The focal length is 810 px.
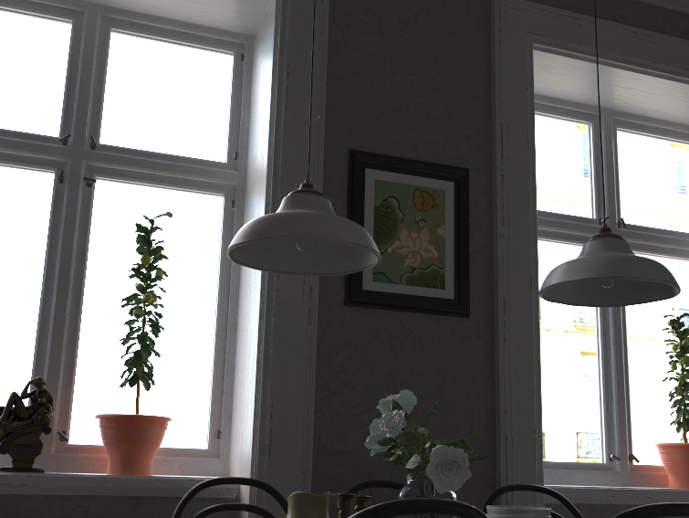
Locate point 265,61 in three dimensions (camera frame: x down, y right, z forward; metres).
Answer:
(-0.79, -0.32, 3.26)

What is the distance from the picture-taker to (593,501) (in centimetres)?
340

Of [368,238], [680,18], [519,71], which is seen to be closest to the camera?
[368,238]

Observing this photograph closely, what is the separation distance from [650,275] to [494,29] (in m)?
1.73

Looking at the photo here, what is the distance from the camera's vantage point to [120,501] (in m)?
2.78

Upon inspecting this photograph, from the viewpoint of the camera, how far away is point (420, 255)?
315cm

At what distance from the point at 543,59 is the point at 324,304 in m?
1.59

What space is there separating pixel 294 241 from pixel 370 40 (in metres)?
1.47

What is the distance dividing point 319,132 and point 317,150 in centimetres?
7

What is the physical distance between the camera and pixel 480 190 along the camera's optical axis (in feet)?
10.9

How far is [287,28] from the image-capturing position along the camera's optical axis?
3.15m

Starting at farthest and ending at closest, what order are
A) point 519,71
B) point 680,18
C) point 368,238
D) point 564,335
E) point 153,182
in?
point 564,335
point 680,18
point 519,71
point 153,182
point 368,238

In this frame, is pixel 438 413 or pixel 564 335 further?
pixel 564 335

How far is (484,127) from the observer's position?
3.40 metres

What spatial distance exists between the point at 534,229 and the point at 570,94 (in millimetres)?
995

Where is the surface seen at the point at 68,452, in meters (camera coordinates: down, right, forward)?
(0.71, -1.01, 2.93)

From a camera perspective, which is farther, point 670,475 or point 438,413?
point 670,475

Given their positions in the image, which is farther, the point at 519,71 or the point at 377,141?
the point at 519,71

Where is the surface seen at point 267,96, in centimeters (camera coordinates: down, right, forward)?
(-63, -30, 314)

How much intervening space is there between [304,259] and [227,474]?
1.28 meters

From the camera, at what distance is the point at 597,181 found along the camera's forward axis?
4041 mm

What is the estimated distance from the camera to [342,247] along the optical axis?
2.11 metres

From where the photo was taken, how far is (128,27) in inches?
133
